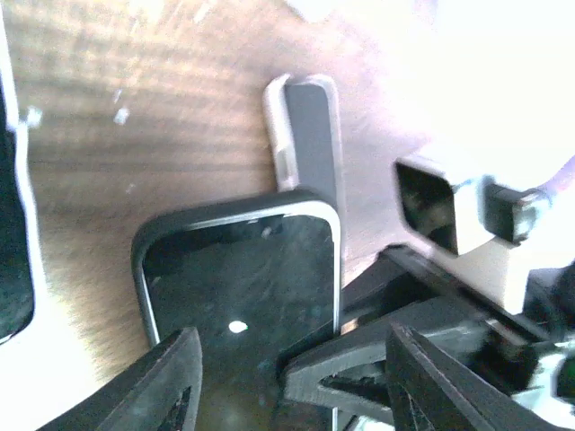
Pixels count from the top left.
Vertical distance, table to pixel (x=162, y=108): 0.0cm.
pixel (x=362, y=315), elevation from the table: 7.8cm.
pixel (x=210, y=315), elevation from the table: 5.3cm.
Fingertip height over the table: 9.3cm.
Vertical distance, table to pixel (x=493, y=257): 13.2cm.
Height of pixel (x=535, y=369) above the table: 15.0cm.
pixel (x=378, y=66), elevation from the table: 0.0cm.
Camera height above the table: 14.3cm.
